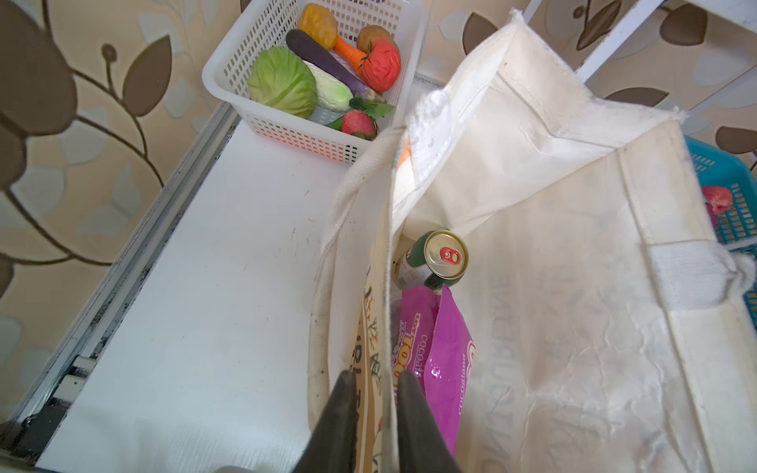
what's the side-to-side gap from the fingers to the purple snack packet seen at <434, 348>
Measure in meters. right: 0.050
Lateral shift needed to align the end effector with the green can seen at <434, 262> in meters? right: 0.066
